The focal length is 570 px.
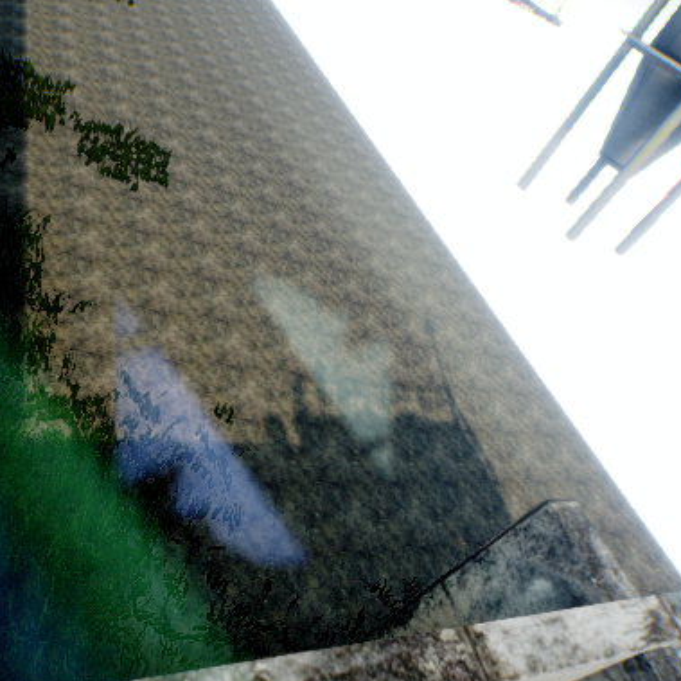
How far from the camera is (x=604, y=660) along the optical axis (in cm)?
229

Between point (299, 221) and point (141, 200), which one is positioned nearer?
point (141, 200)

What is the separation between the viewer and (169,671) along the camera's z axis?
4.51 m

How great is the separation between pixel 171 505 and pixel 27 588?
1.72 metres

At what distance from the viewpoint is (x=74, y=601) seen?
15.1 ft

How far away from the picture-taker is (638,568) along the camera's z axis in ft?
30.5

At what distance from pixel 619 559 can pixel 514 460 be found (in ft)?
6.90

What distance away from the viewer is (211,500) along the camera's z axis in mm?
6389

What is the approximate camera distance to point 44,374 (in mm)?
6536

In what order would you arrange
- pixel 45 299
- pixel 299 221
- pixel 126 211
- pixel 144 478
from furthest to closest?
pixel 299 221
pixel 126 211
pixel 45 299
pixel 144 478

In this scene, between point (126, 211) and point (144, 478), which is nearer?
point (144, 478)

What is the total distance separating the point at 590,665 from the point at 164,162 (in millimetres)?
11207

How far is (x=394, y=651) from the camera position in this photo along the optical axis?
1859 millimetres

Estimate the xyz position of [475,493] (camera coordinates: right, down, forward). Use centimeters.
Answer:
(198, 234, 875)

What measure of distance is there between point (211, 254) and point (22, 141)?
3849 mm

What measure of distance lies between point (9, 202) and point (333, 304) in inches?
220

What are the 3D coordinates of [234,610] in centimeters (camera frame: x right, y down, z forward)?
(-104, 262, 524)

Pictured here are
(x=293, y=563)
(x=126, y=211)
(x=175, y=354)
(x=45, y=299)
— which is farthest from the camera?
(x=126, y=211)

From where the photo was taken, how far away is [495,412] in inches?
420

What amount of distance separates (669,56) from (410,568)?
18.0 metres

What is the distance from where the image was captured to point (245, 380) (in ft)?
26.8

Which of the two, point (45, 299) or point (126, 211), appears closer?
point (45, 299)

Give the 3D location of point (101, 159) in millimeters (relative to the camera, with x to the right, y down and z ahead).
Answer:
(-4401, -3260, 10427)
